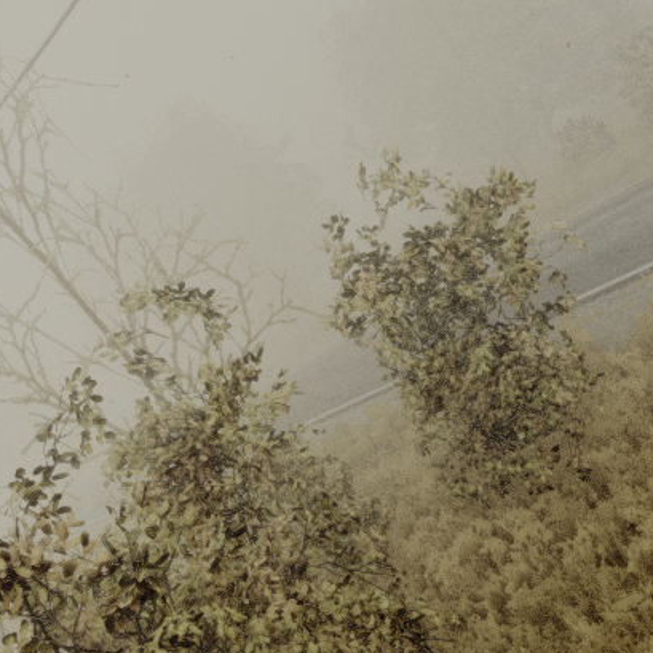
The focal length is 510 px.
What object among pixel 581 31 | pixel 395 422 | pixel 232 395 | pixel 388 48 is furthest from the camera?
pixel 388 48

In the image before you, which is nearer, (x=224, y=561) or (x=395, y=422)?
(x=224, y=561)

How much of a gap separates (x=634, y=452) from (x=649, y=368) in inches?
72.0

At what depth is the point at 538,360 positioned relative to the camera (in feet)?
24.8

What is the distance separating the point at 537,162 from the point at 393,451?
26.8 m

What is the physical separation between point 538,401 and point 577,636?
2942 millimetres

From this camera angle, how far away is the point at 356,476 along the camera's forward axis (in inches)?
465

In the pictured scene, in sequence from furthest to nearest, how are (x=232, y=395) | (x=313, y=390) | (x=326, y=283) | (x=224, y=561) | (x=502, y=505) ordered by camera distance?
(x=326, y=283), (x=313, y=390), (x=502, y=505), (x=232, y=395), (x=224, y=561)

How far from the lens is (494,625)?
6.26 m

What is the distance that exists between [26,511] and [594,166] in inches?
973

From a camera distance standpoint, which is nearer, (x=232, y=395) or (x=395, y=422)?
(x=232, y=395)

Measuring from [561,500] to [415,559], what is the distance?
8.19 ft

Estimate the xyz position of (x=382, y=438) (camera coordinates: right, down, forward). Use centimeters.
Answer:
(129, 270, 1215)

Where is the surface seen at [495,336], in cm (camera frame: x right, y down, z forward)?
(243, 17, 758)

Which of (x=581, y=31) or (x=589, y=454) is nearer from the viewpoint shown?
(x=589, y=454)

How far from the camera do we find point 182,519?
13.2ft

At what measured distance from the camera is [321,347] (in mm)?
24865

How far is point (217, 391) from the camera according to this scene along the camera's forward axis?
4.74m

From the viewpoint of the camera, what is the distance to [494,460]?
8.78 m

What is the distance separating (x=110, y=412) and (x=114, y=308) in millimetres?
19339

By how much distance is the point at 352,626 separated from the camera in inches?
213
